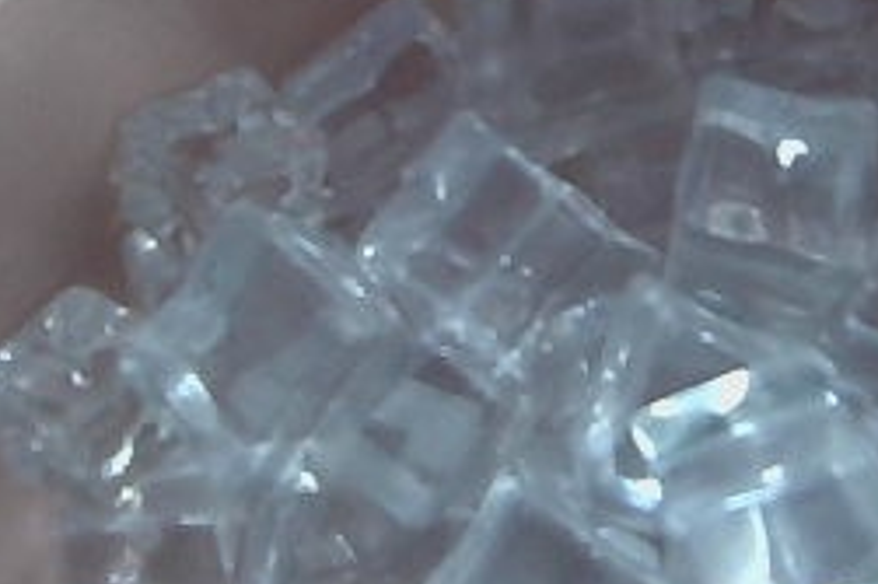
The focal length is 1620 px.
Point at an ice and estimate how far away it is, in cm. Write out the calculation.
Location: (778, 166)
Opposite edges: (752, 321), (793, 97)
Size in the image = √((793 − 752)² + (321 − 97)²) = 228 px
Actual size ≈ 2.6 cm
Depth = focal length × actual size / size in the image = 1620 × 2.6 / 228 = 18.5 cm
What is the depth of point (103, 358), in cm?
18.8
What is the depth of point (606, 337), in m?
0.182
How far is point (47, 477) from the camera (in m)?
0.190
